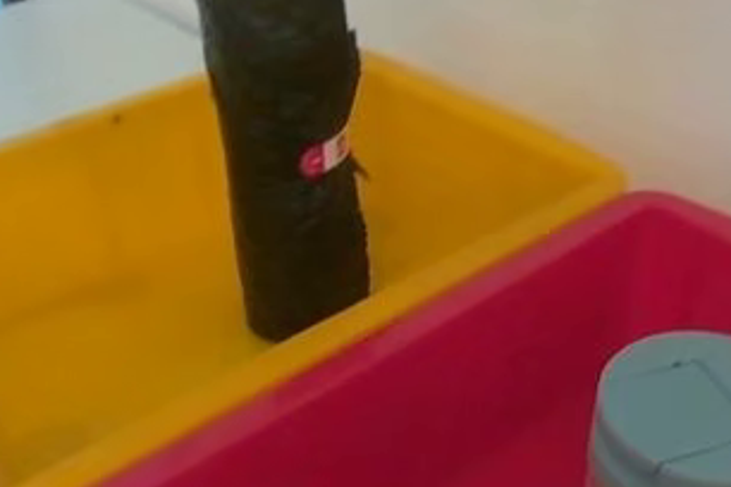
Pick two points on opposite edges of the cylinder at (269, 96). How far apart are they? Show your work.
Real span ≈ 4.6 cm
Endpoints: (216, 105), (357, 82)
Span in pixels = √((357 − 216)² + (105 − 82)²) = 143 px
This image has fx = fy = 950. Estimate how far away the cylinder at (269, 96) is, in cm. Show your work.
Depth = focal length × real span / span in pixels = 950 × 4.6 / 143 = 30.6 cm
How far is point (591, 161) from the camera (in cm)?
32.4
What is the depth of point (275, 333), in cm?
35.6
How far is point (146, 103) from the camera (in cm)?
37.1
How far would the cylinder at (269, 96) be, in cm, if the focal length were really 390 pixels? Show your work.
Depth = focal length × real span / span in pixels = 390 × 4.6 / 143 = 12.5 cm
